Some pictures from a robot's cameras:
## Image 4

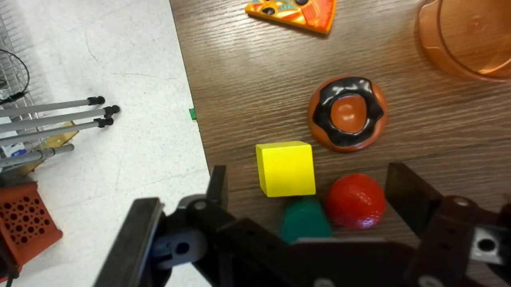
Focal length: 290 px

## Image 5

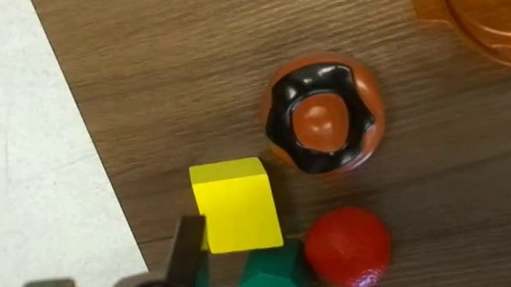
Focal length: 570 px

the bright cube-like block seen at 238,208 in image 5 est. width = 1.5 inches
